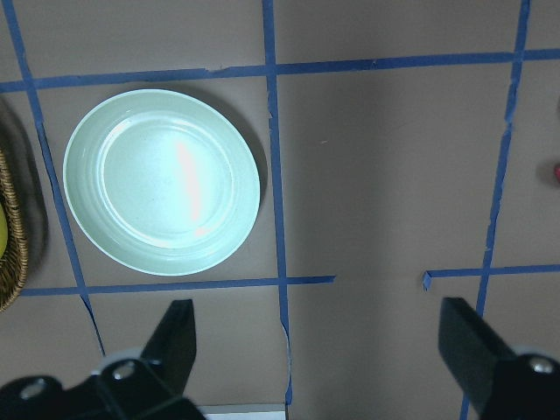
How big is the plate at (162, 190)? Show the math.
Real size ≈ 19.6 cm
Edges: (64, 182), (258, 182)
Apparent size = 258 − 64 = 194 px
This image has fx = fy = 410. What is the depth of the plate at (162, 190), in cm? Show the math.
Depth = focal length × real size ÷ apparent size = 410 × 19.6 ÷ 194 = 41.4 cm
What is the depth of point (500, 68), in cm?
39.5
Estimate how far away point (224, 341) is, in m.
0.512
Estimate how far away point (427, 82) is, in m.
0.399
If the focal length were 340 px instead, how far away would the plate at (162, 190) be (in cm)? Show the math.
Depth = focal length × real size ÷ apparent size = 340 × 19.6 ÷ 194 = 34.4 cm
